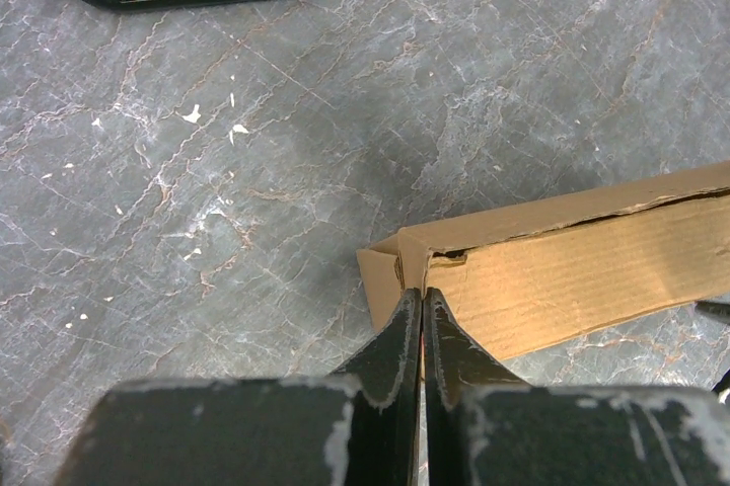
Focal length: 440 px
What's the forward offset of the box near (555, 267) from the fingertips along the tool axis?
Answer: 2.9 cm
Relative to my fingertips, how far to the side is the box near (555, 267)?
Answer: right 5.6 cm
